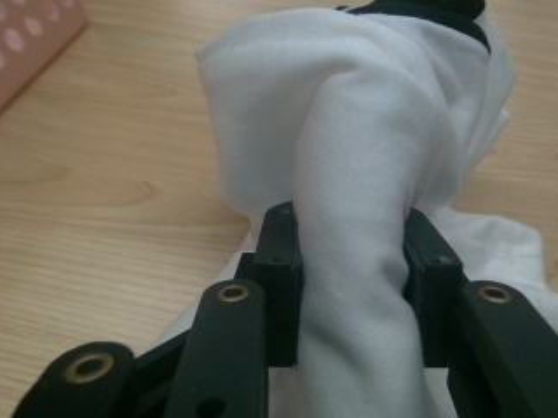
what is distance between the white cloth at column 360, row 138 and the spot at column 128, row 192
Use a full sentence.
A string stretched from the white cloth at column 360, row 138 to the spot at column 128, row 192 would measure 11.9 cm.

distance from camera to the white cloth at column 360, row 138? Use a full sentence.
In camera coordinates, the white cloth at column 360, row 138 has a depth of 7.9 cm.

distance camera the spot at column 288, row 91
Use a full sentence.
The range from the camera to the spot at column 288, row 91 is 8.7 cm.

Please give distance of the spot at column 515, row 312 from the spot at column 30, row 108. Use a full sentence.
The distance separating the spot at column 515, row 312 and the spot at column 30, row 108 is roughly 22.3 cm.

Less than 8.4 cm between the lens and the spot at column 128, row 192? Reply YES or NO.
NO

